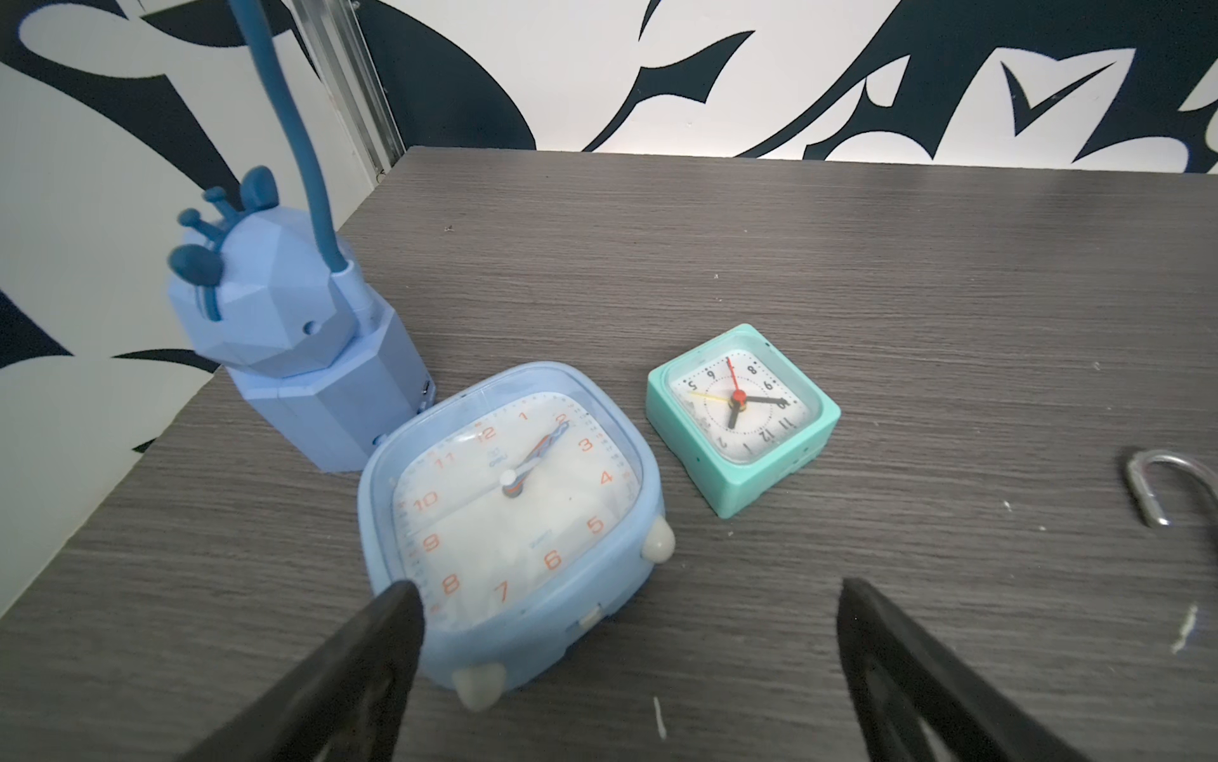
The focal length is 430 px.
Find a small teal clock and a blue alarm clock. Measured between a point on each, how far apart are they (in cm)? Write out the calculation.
Small teal clock: pixel (742, 416), depth ~ 17.6 cm
Blue alarm clock: pixel (509, 516), depth ~ 13.5 cm
Offset across the image ~ 8.9 cm
Depth offset = 17.6 - 13.5 = 4.1 cm
Total distance = sqrt(offset across the image**2 + depth offset**2) = sqrt(8.9**2 + 4.1**2) = 9.8 cm
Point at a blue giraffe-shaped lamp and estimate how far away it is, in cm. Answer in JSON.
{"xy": [295, 329], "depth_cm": 14.1}
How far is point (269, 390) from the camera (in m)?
0.151
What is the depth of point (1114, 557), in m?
0.165
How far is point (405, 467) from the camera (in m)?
0.152
